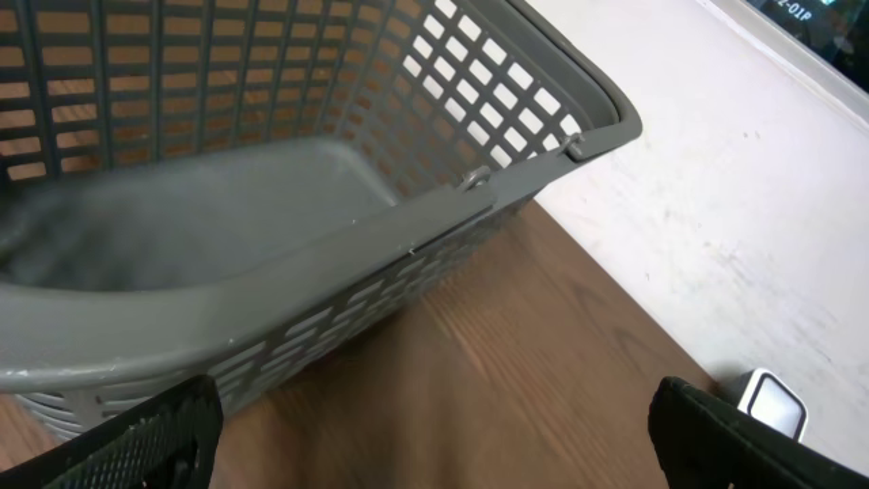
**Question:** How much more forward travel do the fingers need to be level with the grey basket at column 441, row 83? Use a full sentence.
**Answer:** In the pointing direction, the distance still to close between the jaws and the grey basket at column 441, row 83 is 0.395 m.

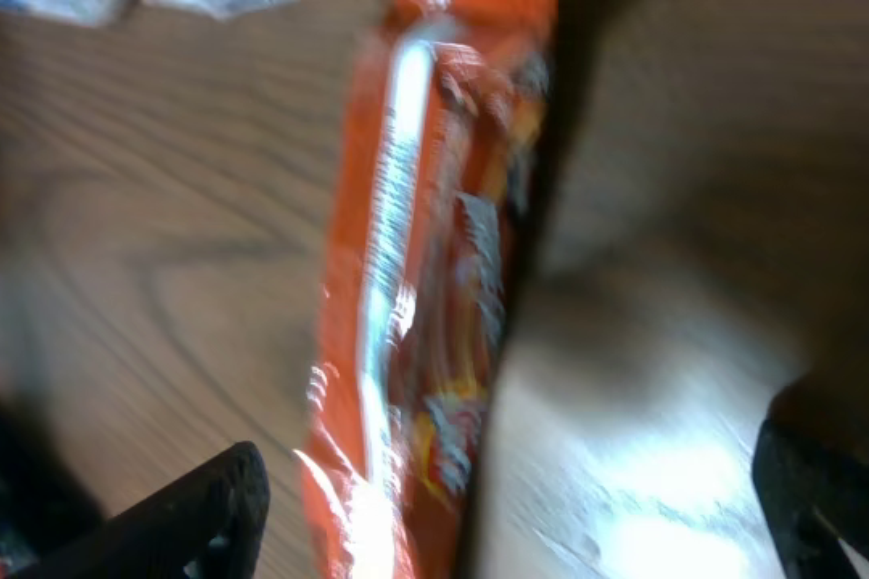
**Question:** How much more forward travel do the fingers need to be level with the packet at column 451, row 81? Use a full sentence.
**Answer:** In the pointing direction, the distance still to close between the jaws and the packet at column 451, row 81 is 0.026 m.

